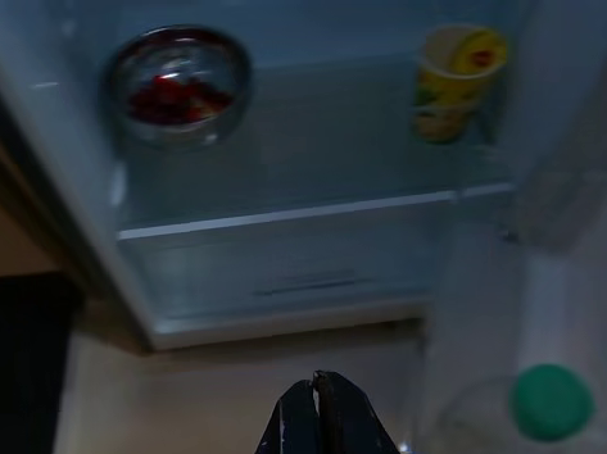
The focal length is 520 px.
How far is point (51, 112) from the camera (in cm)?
41.8
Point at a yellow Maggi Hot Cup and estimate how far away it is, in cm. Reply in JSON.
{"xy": [461, 58], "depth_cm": 52.4}
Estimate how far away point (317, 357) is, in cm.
78.3
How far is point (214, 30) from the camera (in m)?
0.55
